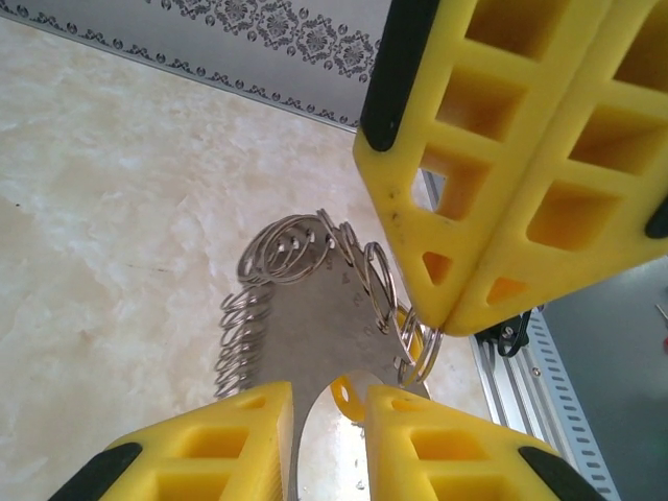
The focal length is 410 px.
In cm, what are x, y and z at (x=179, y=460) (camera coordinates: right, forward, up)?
(-2.2, 6.1, -3.1)

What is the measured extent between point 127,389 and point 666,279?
852 mm

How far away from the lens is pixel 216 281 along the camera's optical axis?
0.37 meters

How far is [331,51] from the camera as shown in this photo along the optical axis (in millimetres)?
613

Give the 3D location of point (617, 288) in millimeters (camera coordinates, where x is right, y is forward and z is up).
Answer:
(449, 628, -54)

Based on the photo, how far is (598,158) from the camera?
0.06 meters

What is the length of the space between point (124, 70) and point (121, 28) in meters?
0.13

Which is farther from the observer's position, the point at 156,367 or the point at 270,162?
the point at 270,162

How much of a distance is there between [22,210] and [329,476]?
0.33m

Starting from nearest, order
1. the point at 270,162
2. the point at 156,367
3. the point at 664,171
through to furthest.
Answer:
the point at 664,171
the point at 156,367
the point at 270,162

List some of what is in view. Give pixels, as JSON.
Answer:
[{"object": "hoop", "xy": [313, 329]}]

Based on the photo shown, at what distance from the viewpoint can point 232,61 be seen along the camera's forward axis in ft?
2.04

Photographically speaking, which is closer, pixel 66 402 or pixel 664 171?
pixel 664 171

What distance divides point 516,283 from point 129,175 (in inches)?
16.32

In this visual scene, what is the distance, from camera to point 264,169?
19.27 inches

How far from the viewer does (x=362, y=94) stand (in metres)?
0.67

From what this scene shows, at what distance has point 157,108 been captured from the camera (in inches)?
19.06

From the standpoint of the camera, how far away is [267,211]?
448 millimetres
